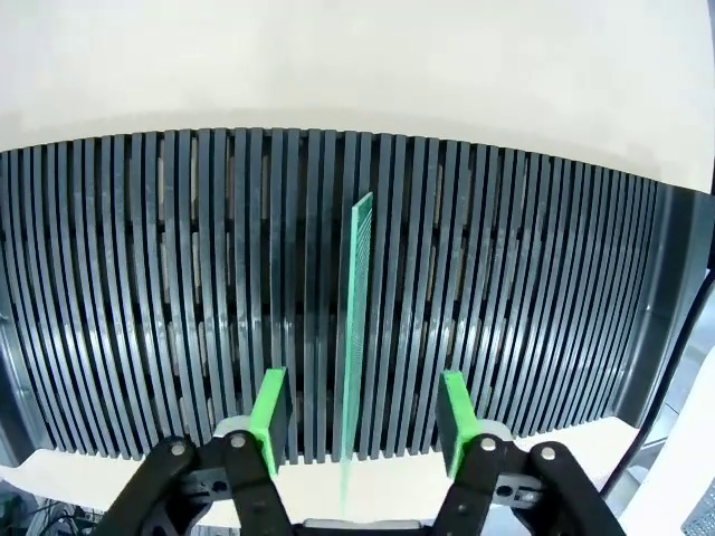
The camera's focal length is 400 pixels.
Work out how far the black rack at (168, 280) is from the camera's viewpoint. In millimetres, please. ~175 millimetres
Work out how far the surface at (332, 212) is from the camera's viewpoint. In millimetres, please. ~177 millimetres
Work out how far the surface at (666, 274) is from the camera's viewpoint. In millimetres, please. ~219 millimetres
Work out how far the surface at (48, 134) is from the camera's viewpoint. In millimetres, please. ~154 millimetres
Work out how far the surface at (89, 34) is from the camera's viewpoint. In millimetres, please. ~143 millimetres
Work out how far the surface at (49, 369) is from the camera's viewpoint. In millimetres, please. ~173 millimetres
